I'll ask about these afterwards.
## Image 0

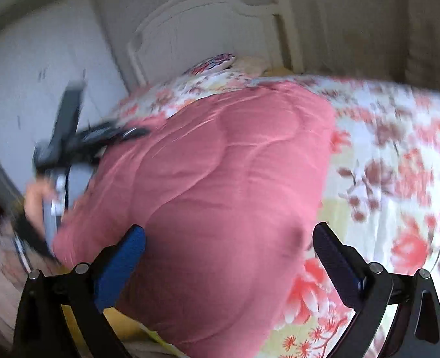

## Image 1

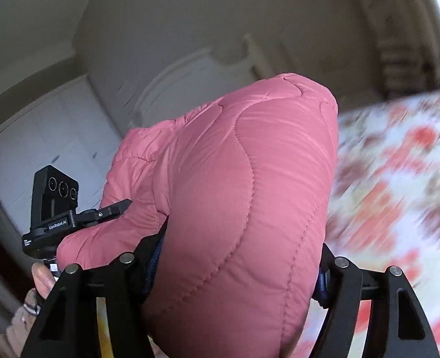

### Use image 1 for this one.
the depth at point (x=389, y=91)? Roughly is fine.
roughly 0.5m

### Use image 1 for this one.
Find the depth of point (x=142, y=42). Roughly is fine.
roughly 1.3m

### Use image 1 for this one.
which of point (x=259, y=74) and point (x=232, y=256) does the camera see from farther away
point (x=259, y=74)

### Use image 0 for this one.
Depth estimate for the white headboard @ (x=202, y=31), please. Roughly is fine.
roughly 1.1m

